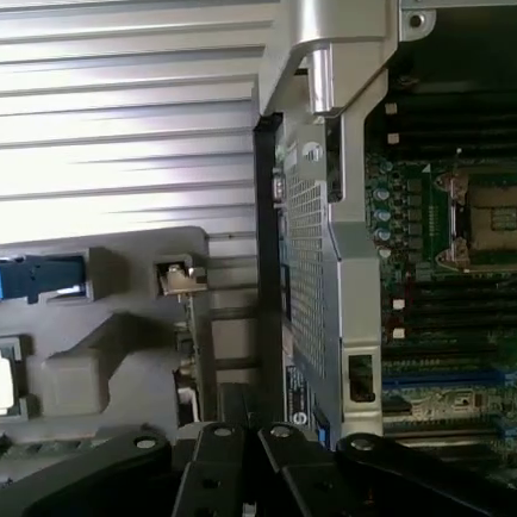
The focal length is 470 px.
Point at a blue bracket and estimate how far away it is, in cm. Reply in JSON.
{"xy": [27, 276], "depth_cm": 22.0}
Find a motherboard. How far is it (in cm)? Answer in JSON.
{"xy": [474, 176], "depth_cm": 33.9}
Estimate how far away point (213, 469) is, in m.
0.09
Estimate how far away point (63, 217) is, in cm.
35.4
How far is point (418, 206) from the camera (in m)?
0.34
